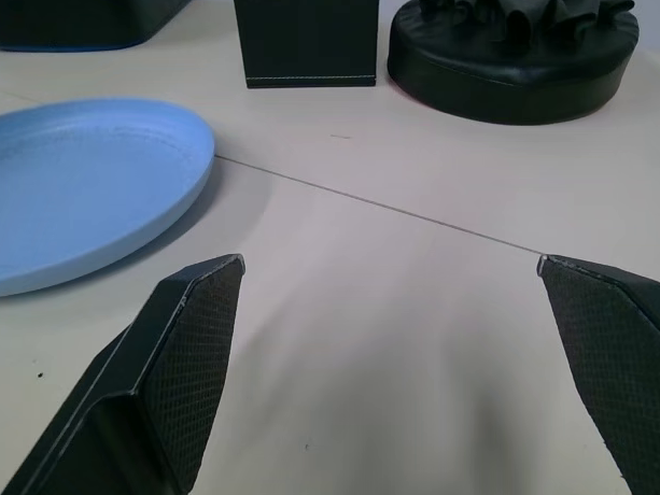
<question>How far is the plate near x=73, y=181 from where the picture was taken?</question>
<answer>Estimated at 26.4 centimeters.</answer>
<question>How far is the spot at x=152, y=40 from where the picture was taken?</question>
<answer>Estimated at 50.3 centimeters.</answer>
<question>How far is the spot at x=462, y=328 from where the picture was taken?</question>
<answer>Estimated at 17.4 centimeters.</answer>
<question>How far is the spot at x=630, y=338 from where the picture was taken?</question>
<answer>Estimated at 7.1 centimeters.</answer>
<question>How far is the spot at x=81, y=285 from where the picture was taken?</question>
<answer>Estimated at 19.4 centimeters.</answer>
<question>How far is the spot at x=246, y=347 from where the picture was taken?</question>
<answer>Estimated at 16.9 centimeters.</answer>
